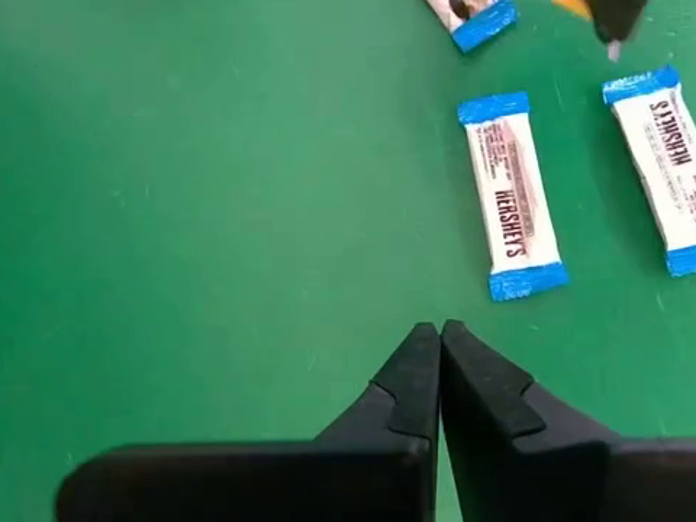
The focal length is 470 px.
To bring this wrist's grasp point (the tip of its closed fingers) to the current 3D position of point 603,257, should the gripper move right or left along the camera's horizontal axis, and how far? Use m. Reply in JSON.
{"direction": "right", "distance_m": 0.093}

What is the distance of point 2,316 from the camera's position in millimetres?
275

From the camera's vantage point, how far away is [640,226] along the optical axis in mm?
197

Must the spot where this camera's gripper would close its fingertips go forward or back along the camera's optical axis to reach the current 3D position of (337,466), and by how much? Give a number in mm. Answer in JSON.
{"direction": "back", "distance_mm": 73}

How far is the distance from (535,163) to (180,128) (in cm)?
18.7

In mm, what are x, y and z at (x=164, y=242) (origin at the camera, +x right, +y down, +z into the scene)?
(-95, -10, 256)

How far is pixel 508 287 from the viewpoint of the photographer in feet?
0.673

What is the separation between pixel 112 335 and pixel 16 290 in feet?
0.217

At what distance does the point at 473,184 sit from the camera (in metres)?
0.219

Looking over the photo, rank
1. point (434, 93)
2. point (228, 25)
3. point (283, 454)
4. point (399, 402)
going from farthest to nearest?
point (228, 25) → point (434, 93) → point (399, 402) → point (283, 454)

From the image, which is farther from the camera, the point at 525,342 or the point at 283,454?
the point at 525,342

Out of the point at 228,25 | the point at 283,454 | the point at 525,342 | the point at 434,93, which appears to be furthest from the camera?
the point at 228,25

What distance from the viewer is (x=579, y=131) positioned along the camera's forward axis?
21.0 centimetres

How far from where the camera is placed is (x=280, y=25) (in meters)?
0.258

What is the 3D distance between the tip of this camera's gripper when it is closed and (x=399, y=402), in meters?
0.044

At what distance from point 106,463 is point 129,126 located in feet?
0.895

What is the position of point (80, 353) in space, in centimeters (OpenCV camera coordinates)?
(-13.9, 4.8, 25.9)

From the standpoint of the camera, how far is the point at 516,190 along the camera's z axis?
0.206m

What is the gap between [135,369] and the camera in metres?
0.250

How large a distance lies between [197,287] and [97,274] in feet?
0.195

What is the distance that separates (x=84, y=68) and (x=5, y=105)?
0.179 feet

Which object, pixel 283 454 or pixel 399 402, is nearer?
pixel 283 454

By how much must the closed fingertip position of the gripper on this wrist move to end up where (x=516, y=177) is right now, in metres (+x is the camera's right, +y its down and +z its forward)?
(0.055, -0.056, 0.099)

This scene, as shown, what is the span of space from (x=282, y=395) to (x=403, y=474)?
20.3cm

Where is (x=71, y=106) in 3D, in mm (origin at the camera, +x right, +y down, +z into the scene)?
(-157, -89, 285)

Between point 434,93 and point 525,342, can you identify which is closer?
point 525,342

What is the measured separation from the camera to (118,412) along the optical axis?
24.9 cm
